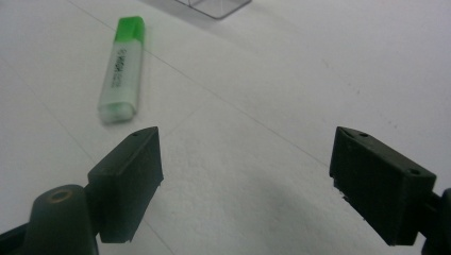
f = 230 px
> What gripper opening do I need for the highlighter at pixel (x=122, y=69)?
2.6 centimeters
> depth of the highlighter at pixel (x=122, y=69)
17.6 centimeters
